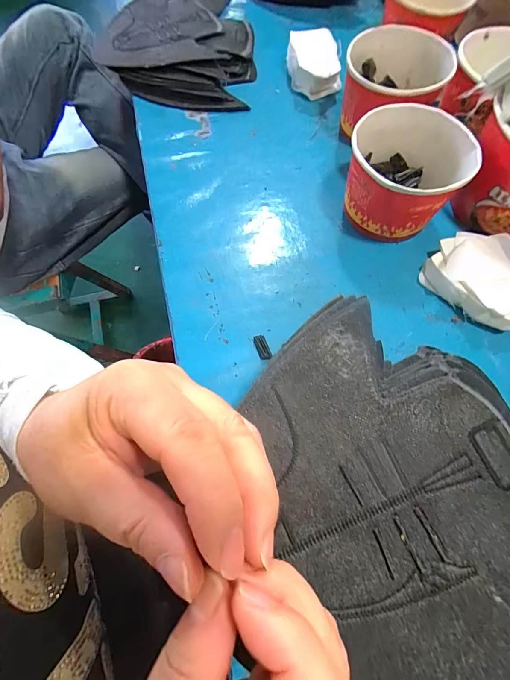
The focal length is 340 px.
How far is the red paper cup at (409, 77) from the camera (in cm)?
41.9
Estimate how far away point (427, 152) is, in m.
0.320
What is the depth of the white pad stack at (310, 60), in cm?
47.2
